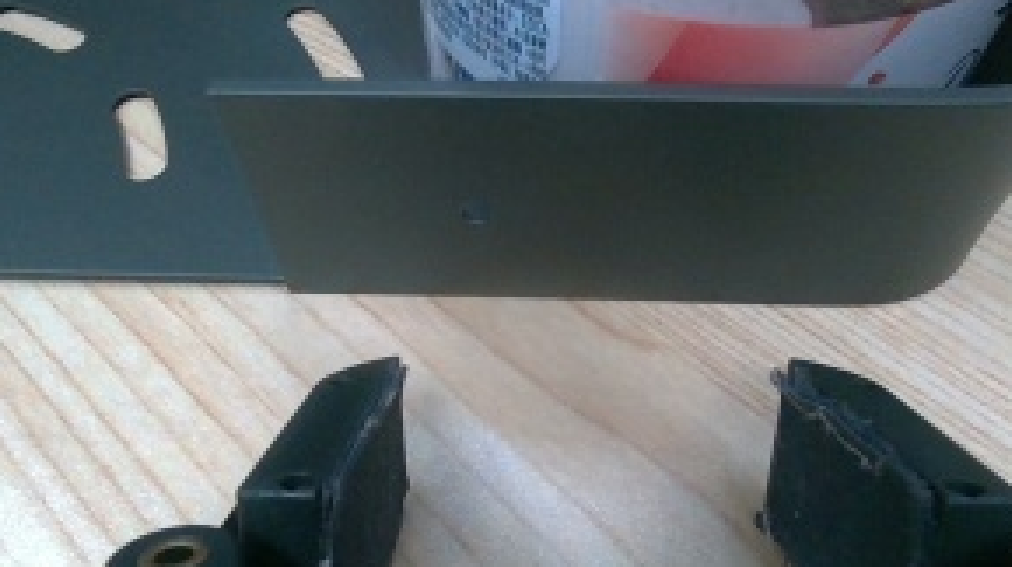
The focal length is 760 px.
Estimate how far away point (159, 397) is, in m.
0.118
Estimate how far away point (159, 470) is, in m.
0.112
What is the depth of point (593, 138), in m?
0.097
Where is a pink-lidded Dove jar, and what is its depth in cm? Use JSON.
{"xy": [866, 29], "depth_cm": 8.8}
